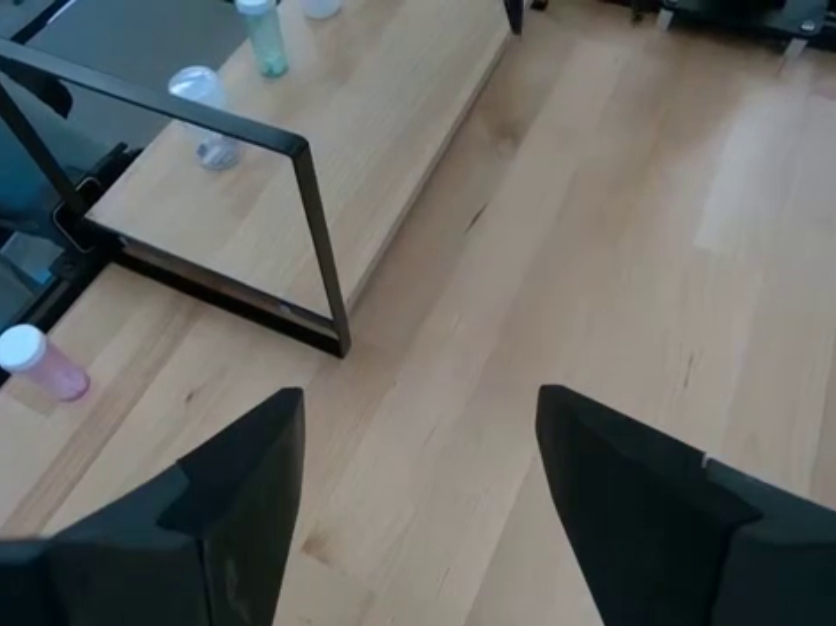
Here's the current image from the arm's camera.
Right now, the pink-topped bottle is 301 millimetres from the gripper tips.
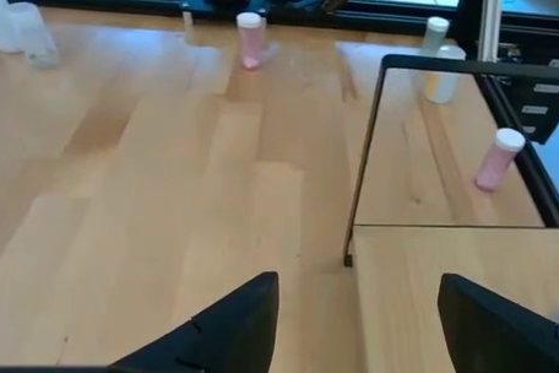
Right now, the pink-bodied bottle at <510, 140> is 315 millimetres from the gripper tips.
